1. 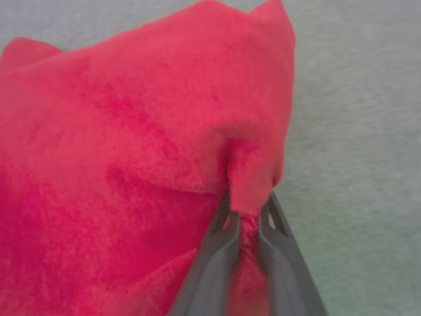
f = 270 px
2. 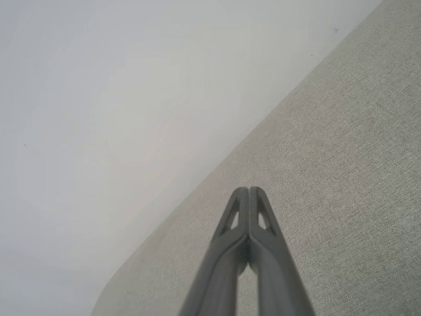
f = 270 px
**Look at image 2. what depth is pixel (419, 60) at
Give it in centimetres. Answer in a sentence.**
Its depth is about 20.4 cm.

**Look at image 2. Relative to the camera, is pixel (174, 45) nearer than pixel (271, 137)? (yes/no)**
no

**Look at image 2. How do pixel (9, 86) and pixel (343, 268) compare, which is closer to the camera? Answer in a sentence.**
Pretty sure it's pixel (343, 268).

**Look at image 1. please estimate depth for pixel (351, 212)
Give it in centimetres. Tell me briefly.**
Roughly 13.3 cm from the viewpoint.

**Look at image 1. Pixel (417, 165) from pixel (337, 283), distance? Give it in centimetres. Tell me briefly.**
Roughly 7.7 cm.

